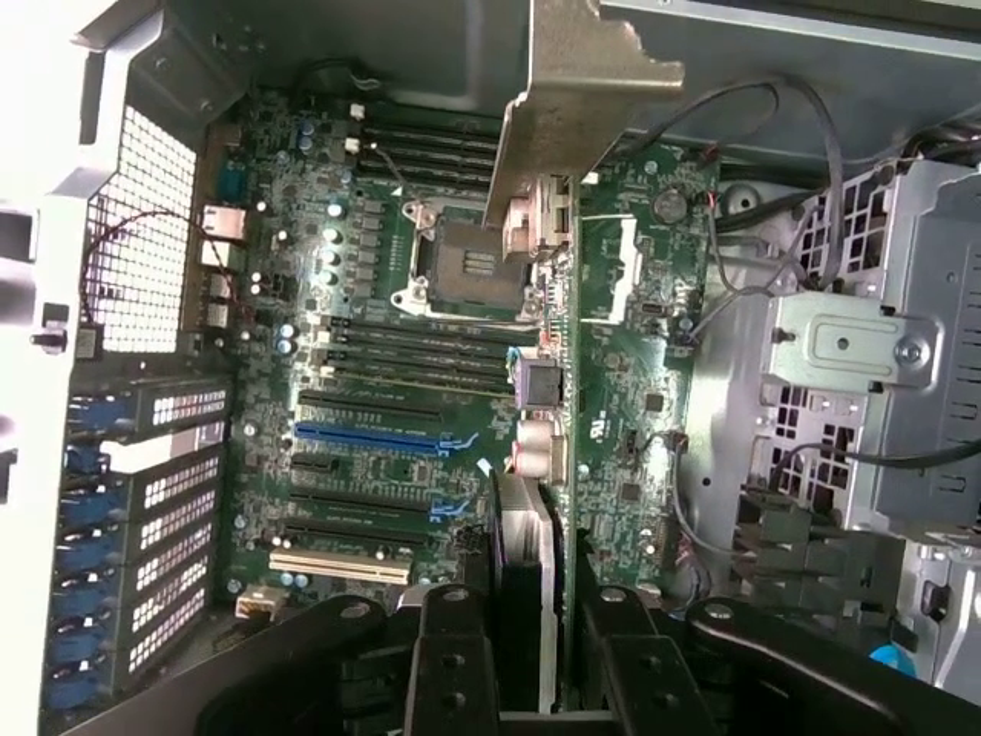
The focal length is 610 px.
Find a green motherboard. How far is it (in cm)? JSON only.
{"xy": [387, 310], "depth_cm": 37.6}
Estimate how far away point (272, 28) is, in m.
0.298
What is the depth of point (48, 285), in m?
0.226
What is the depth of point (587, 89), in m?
0.089
